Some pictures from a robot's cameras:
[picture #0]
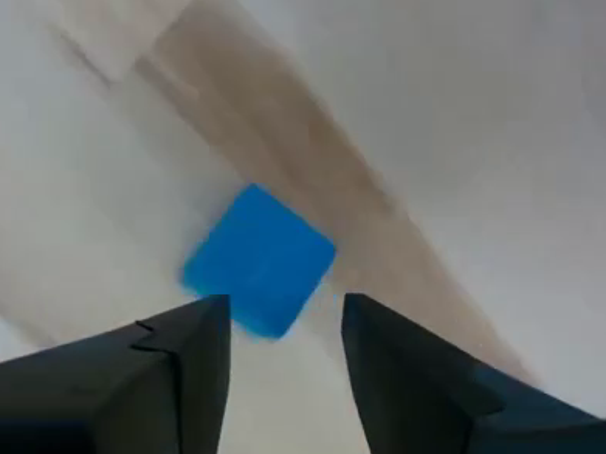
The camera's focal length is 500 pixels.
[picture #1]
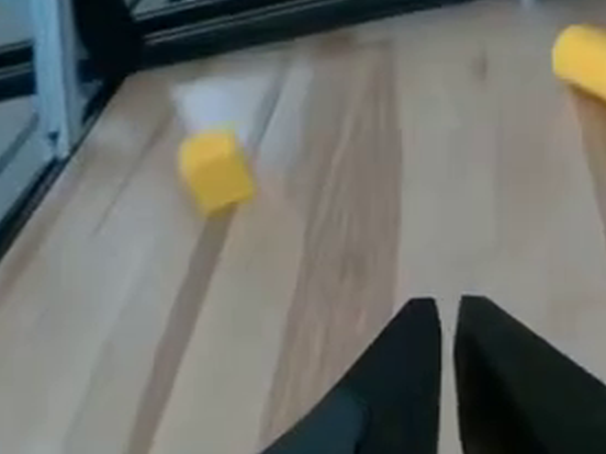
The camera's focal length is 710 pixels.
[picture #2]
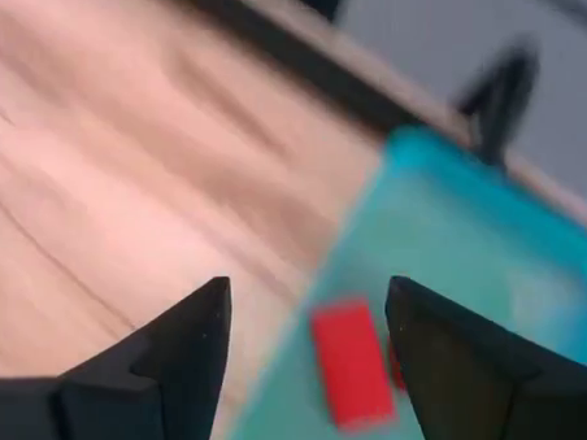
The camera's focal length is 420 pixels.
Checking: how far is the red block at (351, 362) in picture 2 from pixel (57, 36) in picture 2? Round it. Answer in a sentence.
The real-world distance between the red block at (351, 362) in picture 2 and pixel (57, 36) in picture 2 is approximately 26 cm.
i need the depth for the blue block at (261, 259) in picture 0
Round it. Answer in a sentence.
Measured from the camera, the blue block at (261, 259) in picture 0 is 13 cm away.
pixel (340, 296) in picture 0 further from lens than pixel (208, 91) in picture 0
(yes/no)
yes
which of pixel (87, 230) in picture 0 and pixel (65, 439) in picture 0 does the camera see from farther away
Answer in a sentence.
Of pixel (87, 230) in picture 0 and pixel (65, 439) in picture 0, the more remote from the camera is pixel (87, 230) in picture 0.
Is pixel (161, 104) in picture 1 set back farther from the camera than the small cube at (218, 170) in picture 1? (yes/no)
yes
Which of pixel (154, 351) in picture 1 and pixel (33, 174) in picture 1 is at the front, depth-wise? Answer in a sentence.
Of the two, pixel (154, 351) in picture 1 and pixel (33, 174) in picture 1, the one nearest the camera is pixel (154, 351) in picture 1.
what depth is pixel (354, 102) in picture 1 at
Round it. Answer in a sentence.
Pixel (354, 102) in picture 1 is at a depth of 43 cm.
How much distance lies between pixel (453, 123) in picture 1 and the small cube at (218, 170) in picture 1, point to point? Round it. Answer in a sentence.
Pixel (453, 123) in picture 1 and the small cube at (218, 170) in picture 1 sit about 13 cm from each other.
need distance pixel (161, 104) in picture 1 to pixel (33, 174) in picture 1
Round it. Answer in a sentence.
The distance of pixel (161, 104) in picture 1 from pixel (33, 174) in picture 1 is about 10 cm.
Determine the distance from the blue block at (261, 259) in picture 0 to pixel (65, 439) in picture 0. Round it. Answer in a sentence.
The straight-line distance between the blue block at (261, 259) in picture 0 and pixel (65, 439) in picture 0 is 10 cm.
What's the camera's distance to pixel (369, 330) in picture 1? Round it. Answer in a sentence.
From the lens, pixel (369, 330) in picture 1 is about 29 cm away.
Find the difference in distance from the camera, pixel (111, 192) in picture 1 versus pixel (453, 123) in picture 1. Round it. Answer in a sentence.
Pixel (111, 192) in picture 1 sits deeper in the scene than pixel (453, 123) in picture 1, by 7 cm.
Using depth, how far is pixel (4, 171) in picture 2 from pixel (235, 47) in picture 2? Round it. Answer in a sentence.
In the real scene, pixel (4, 171) in picture 2 and pixel (235, 47) in picture 2 are separated by 16 cm, point to point.
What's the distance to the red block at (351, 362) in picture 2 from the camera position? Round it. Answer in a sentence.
Measured from the camera, the red block at (351, 362) in picture 2 is 21 cm away.
